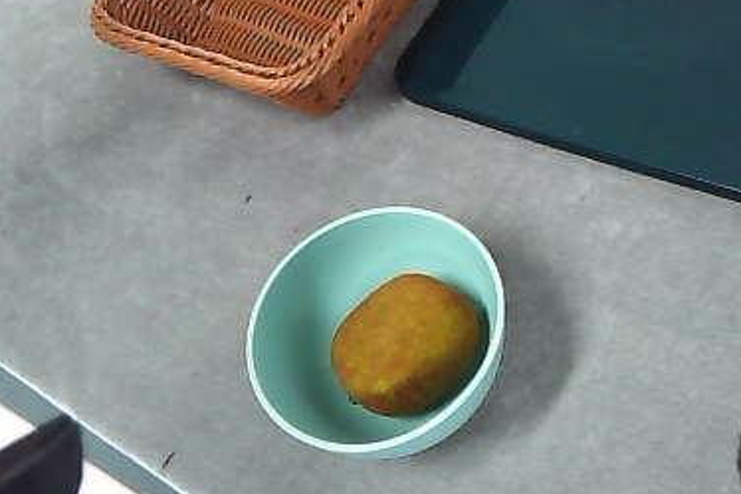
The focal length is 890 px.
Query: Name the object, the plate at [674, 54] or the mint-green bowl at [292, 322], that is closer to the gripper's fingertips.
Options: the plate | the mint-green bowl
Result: the mint-green bowl
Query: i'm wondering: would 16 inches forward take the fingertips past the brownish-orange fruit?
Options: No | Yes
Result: Yes
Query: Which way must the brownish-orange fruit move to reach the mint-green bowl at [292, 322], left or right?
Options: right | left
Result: left
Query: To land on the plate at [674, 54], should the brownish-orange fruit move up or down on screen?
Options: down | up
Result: up
